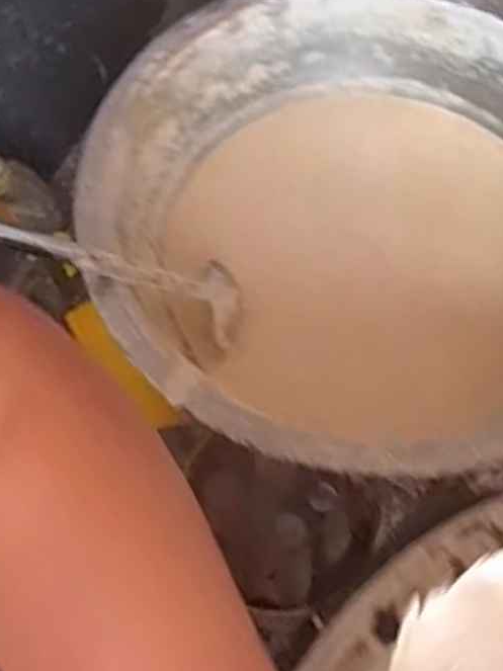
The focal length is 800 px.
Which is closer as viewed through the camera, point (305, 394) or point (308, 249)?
point (305, 394)

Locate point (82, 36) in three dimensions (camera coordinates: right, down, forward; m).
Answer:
(-0.298, -0.533, 1.413)

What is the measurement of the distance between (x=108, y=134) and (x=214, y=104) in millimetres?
170

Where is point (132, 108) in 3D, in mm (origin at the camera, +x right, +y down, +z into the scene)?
(-116, -224, 780)

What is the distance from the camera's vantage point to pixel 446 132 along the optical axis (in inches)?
35.11

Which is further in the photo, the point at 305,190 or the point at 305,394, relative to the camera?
the point at 305,190

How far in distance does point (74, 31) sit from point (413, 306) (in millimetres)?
894

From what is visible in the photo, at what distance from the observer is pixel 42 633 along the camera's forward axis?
0.23 metres

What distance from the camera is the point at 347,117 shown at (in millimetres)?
916

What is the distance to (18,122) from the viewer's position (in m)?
1.35

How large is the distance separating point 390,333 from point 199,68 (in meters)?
0.34

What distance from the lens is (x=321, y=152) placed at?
91.3 cm

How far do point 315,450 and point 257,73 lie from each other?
1.558 feet

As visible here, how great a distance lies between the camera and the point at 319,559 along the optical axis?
1.01 m

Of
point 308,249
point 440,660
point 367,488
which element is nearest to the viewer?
point 440,660

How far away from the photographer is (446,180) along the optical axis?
2.872 ft

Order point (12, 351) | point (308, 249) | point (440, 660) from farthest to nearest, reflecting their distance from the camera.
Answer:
point (308, 249) > point (440, 660) > point (12, 351)

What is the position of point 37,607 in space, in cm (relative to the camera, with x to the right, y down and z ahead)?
(-5.9, 7.5, 23.5)

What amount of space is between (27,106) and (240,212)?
642mm

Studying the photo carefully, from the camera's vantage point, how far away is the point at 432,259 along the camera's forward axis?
84.1 cm

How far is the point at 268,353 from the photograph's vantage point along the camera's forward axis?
2.692 ft

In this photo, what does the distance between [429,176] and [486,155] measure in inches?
2.75

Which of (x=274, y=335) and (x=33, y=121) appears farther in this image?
(x=33, y=121)
